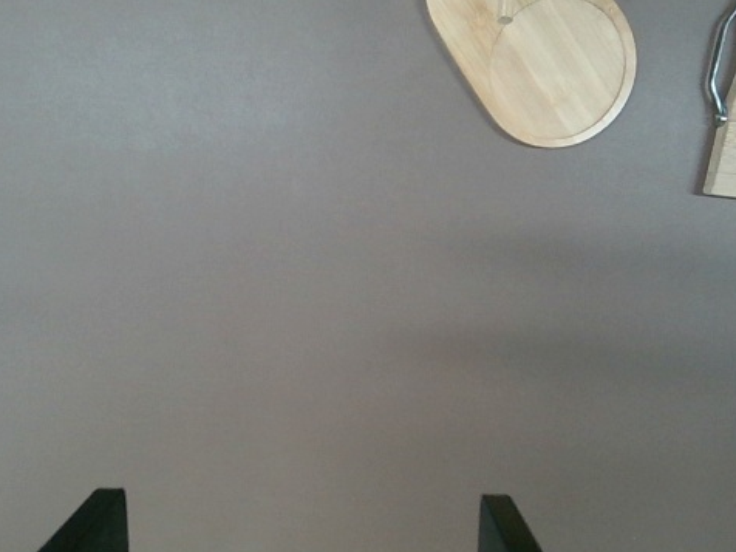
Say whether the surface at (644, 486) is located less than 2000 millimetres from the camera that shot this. Yes
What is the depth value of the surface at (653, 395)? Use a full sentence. The distance between the lens and the surface at (653, 395) is 608 millimetres.
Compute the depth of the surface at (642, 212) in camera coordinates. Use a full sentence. The surface at (642, 212) lies at roughly 575 millimetres from the camera.
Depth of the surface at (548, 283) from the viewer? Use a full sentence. The surface at (548, 283) appears at a camera distance of 588 millimetres.
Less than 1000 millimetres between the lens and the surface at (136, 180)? Yes
